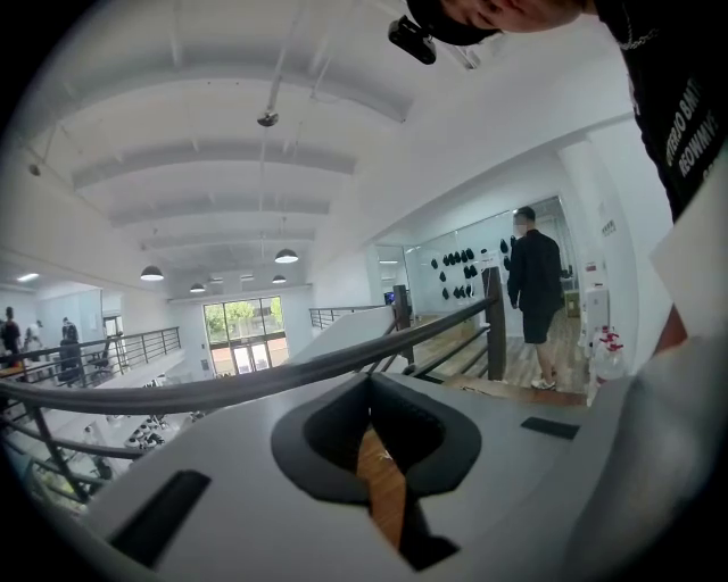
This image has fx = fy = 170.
which one is more distant the spot at pixel (313, 154) or the spot at pixel (449, 184)
Answer:
the spot at pixel (313, 154)
which one is more distant the spot at pixel (265, 221) or the spot at pixel (270, 181)
Answer:
the spot at pixel (265, 221)
which one is more distant the spot at pixel (481, 263) or the spot at pixel (248, 329)
Answer:
the spot at pixel (248, 329)
What's the distance to the spot at pixel (437, 255) from the camera position? [m] Roughly is fine.
Answer:
4.0 m
How far apart are the spot at pixel (449, 184) and the spot at pixel (437, 255) in real space, point to point? [m] Roughly is fine.
Answer:
2.5 m
Report the point-to-point distance between the spot at pixel (270, 181) and the spot at pixel (265, 221). [m] Roughly is fine.
Answer:
1.5 m
